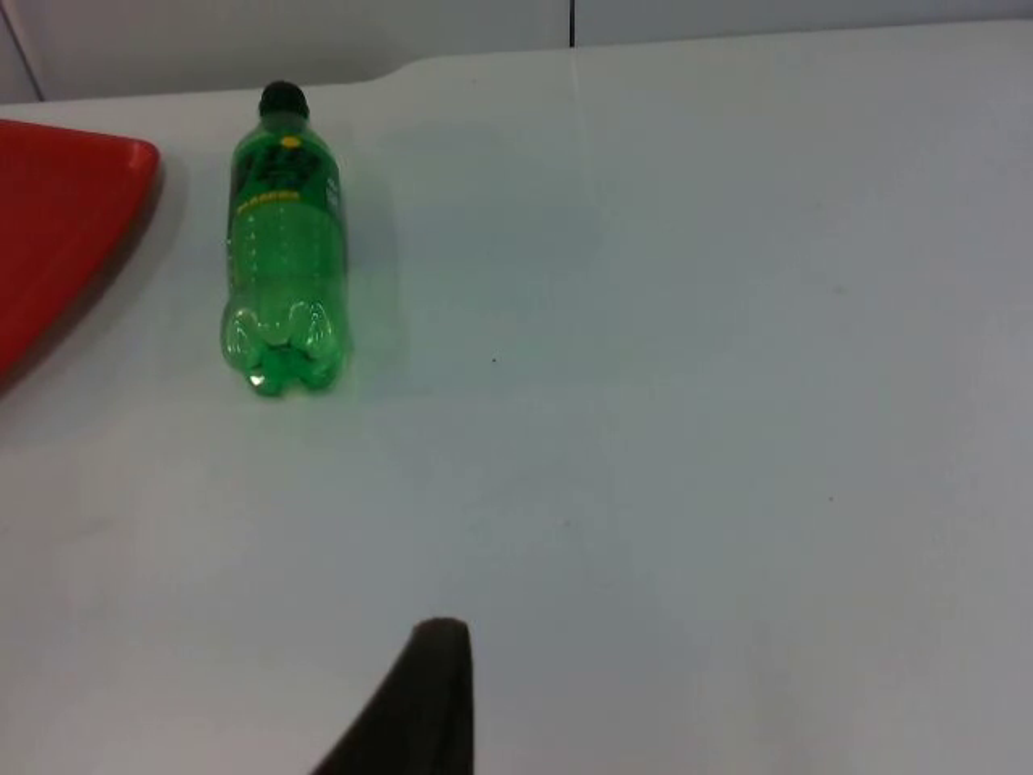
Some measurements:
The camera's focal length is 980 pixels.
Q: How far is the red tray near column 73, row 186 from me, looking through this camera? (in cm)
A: The depth of the red tray near column 73, row 186 is 63.4 centimeters.
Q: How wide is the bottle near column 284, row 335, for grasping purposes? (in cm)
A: The estimated width of the bottle near column 284, row 335 is 6.1 centimeters.
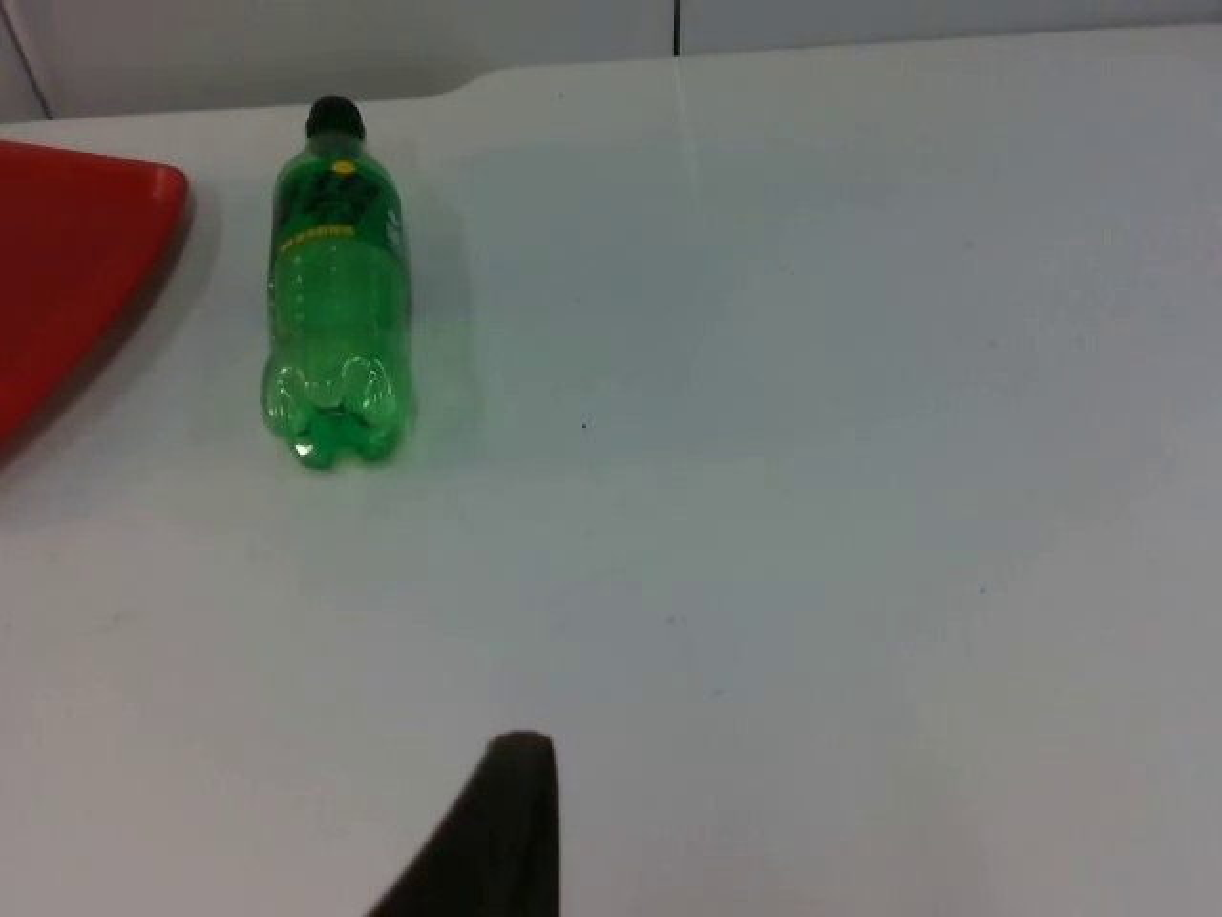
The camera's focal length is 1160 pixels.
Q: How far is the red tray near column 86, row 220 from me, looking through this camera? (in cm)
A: The depth of the red tray near column 86, row 220 is 63.4 centimeters.
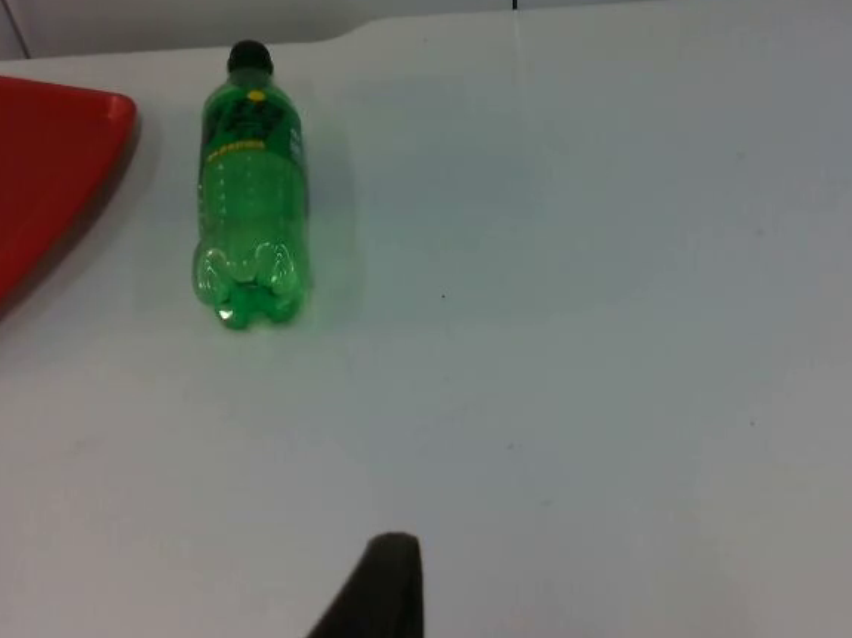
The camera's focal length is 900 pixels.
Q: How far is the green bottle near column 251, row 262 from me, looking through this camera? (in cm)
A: The depth of the green bottle near column 251, row 262 is 48.9 centimeters.
